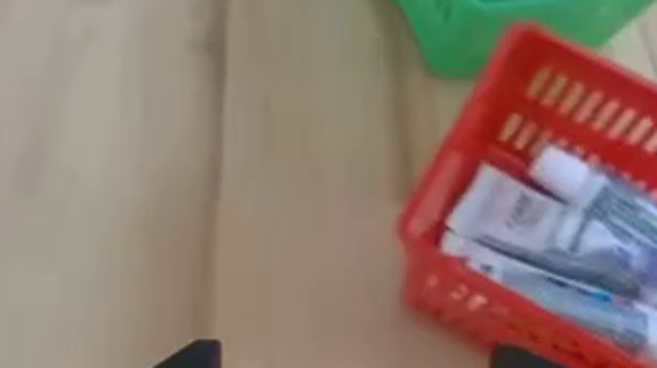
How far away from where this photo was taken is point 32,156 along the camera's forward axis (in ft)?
0.896

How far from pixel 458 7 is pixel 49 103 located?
16.5 cm

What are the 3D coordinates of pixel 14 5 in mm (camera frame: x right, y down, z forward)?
(-135, -76, 312)

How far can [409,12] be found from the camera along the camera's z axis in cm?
33.6

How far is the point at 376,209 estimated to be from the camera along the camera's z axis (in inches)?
11.28

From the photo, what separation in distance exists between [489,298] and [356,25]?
166 millimetres

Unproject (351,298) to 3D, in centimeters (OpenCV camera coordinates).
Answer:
(0.8, 4.2, 26.3)

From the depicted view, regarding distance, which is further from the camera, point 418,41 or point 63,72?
point 418,41

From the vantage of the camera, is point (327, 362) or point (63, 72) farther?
point (63, 72)

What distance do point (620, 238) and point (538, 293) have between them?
0.038m

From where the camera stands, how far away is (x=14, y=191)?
264 millimetres

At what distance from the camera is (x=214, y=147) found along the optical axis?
0.951 ft

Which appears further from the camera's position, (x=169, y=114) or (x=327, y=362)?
(x=169, y=114)

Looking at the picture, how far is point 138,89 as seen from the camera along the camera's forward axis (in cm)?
29.9

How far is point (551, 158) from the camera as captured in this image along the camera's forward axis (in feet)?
0.941

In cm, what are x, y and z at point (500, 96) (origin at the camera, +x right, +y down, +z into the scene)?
(6.5, -3.3, 27.9)

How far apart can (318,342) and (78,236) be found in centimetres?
9.5

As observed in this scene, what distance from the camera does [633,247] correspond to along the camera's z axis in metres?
0.263

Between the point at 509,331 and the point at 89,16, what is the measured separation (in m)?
0.218

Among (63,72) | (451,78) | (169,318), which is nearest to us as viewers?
(169,318)

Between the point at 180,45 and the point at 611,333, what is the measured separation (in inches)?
8.17

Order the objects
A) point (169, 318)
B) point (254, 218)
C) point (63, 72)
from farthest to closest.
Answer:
point (63, 72), point (254, 218), point (169, 318)

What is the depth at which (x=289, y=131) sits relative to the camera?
300mm
